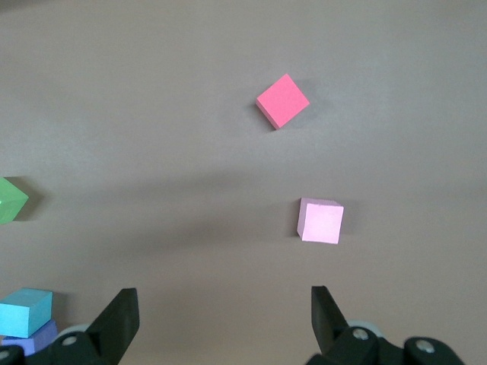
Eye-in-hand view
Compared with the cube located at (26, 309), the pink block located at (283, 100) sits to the right in the photo.
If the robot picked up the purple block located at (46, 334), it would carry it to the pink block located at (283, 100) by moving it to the right in the frame.
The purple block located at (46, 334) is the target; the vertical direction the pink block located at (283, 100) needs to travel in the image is down.
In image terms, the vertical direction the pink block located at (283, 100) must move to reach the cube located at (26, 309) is down.
